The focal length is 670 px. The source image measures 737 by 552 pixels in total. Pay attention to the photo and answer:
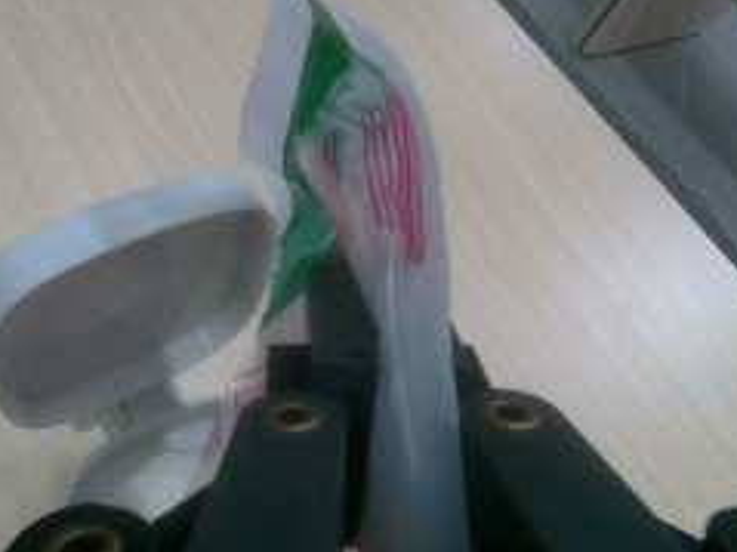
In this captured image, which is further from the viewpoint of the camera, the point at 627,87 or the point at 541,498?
the point at 627,87

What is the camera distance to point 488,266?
40.9 cm

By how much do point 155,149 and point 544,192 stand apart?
25.6 cm

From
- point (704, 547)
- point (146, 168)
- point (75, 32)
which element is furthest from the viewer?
point (75, 32)

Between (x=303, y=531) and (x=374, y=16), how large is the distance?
0.488 m

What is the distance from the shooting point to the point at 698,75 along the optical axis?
1887 mm

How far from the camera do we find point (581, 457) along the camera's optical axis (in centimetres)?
6.7

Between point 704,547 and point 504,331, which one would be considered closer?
point 704,547

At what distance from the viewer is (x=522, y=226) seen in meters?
0.437

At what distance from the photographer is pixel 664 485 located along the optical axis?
375mm

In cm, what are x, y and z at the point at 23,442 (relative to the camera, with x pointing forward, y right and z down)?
(26.3, -14.2, 6.8)

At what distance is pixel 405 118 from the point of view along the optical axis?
0.094m

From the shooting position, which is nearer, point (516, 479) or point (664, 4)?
point (516, 479)

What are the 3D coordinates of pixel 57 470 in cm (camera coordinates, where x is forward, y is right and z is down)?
(26.3, -12.7, 7.9)

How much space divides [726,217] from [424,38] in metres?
1.352

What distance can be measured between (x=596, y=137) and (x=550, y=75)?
0.064 meters

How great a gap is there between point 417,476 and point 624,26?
183.7cm

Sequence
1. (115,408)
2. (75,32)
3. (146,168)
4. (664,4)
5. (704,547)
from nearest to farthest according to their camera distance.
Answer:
(704,547), (115,408), (146,168), (75,32), (664,4)

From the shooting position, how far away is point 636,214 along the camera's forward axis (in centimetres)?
48.6

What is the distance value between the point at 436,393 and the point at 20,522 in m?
0.237

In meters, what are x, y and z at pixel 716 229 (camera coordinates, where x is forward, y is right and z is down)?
(1.579, 0.773, -0.105)

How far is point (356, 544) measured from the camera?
0.077m

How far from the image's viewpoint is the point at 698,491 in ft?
1.250
